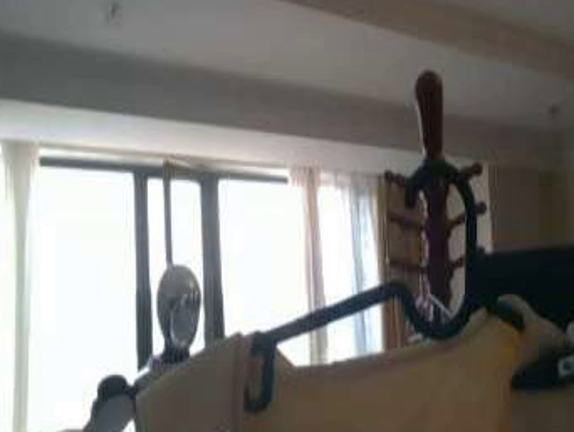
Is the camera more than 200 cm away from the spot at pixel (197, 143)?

yes

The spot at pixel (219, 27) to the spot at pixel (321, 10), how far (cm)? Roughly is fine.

58 cm

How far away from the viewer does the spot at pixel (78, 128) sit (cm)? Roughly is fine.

368 cm

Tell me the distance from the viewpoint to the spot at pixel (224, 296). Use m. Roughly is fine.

4.86 m

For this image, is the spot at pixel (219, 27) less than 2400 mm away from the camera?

no

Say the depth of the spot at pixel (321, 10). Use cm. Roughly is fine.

298 cm

